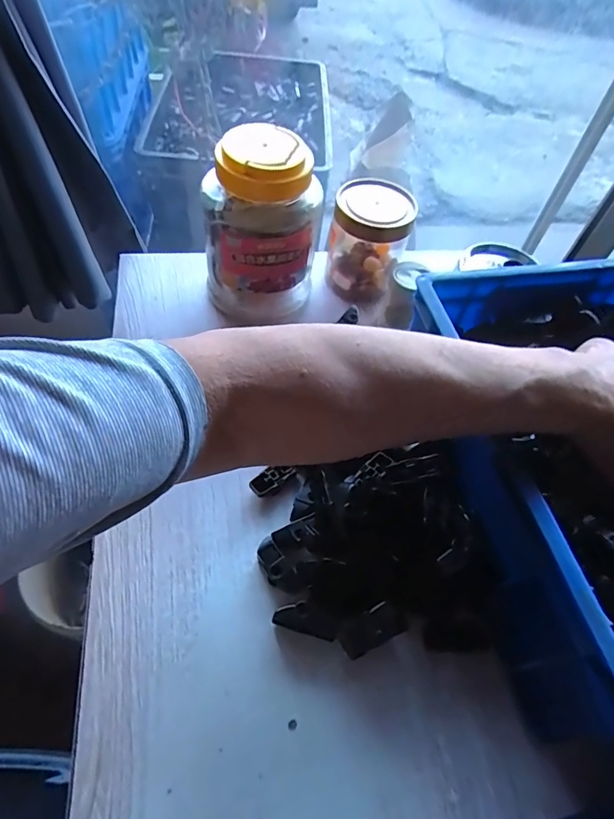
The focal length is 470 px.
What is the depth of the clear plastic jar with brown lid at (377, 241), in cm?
52.7
